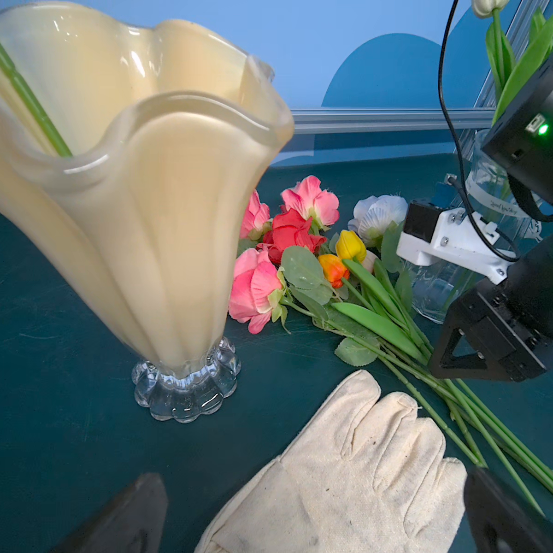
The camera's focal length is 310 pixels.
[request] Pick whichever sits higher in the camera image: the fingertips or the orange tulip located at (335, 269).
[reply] The orange tulip located at (335, 269).
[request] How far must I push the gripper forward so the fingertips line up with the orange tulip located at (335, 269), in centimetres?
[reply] Approximately 26 cm.
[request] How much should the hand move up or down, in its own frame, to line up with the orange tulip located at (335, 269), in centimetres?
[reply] 4 cm down.
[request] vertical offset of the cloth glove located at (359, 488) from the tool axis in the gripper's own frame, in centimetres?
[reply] 15 cm down.
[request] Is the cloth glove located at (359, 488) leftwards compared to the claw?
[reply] No.
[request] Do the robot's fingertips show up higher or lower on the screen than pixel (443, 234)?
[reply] Lower.
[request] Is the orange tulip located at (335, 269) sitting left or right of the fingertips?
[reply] Right.
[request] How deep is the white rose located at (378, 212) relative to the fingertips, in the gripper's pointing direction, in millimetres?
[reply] Approximately 336 mm.
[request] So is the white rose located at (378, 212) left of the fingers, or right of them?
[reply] Right.
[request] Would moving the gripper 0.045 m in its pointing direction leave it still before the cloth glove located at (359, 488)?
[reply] Yes.
